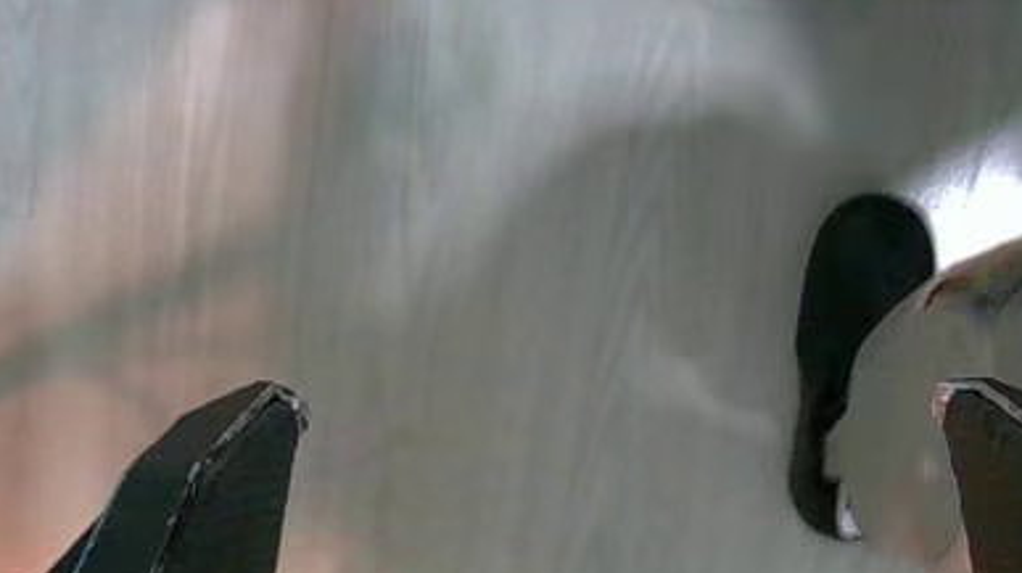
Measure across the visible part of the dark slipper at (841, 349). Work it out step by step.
True size ≈ 18.0 cm
Endpoints: (791, 494), (893, 200)
Size in pixels = √((893 - 791)² + (494 - 200)²) = 311 px
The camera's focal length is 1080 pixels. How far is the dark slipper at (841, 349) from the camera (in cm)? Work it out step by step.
Depth = focal length × true size / size in pixels = 1080 × 18.0 / 311 = 62.5 cm
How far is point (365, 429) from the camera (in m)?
0.680
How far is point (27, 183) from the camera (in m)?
0.692
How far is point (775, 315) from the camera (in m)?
0.626
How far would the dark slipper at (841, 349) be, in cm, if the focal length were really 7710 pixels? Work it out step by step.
Depth = focal length × true size / size in pixels = 7710 × 18.0 / 311 = 446.2 cm
